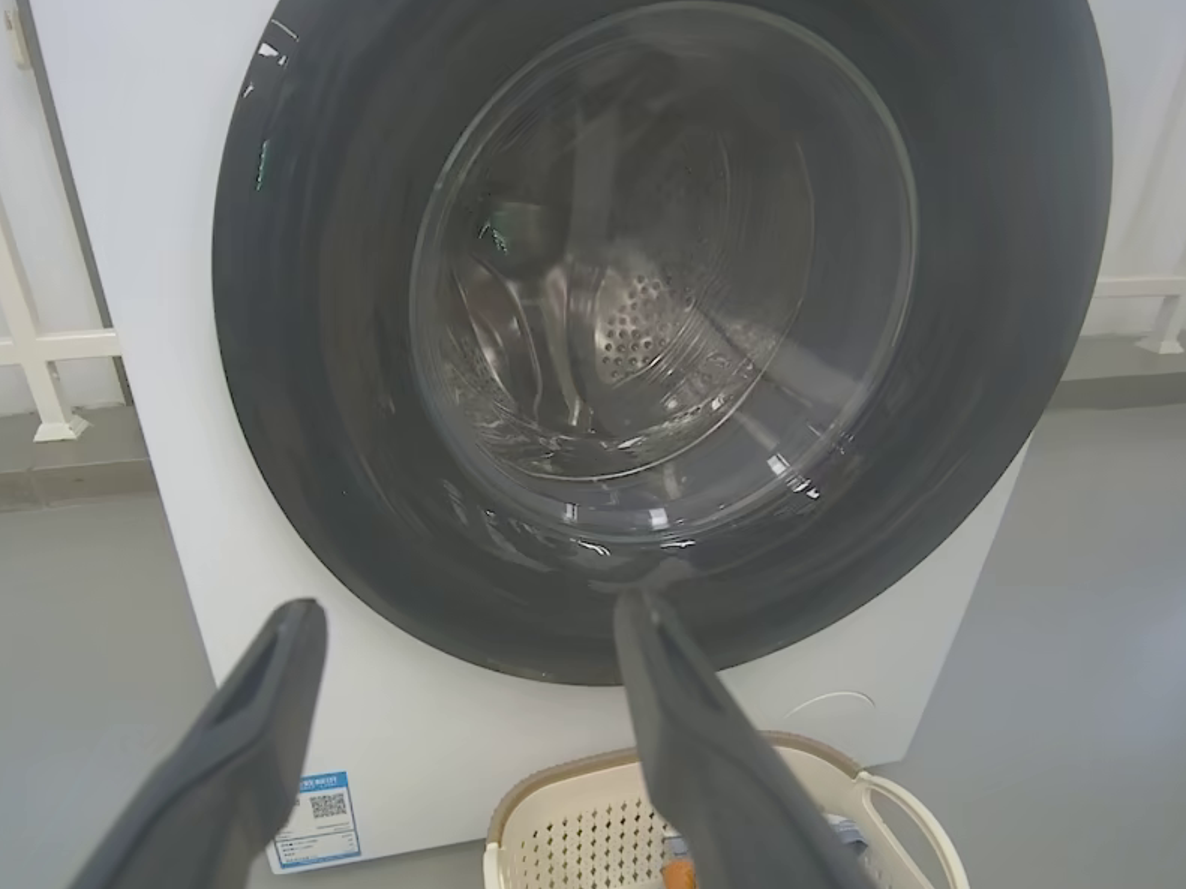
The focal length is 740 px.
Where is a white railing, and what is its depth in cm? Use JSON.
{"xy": [29, 350], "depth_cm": 113.8}
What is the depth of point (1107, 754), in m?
0.687
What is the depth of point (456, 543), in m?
0.436
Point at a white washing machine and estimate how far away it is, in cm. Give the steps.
Position in the image: (762, 137)
Edges: (142, 421), (1101, 241)
Apparent size = √((1101 − 142)² + (421 − 241)²) = 976 px
Actual size ≈ 52.0 cm
Depth = focal length × actual size ÷ apparent size = 740 × 52.0 ÷ 976 = 39.4 cm
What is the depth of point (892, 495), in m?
0.468
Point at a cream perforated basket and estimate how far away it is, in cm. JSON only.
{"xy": [575, 844], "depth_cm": 56.3}
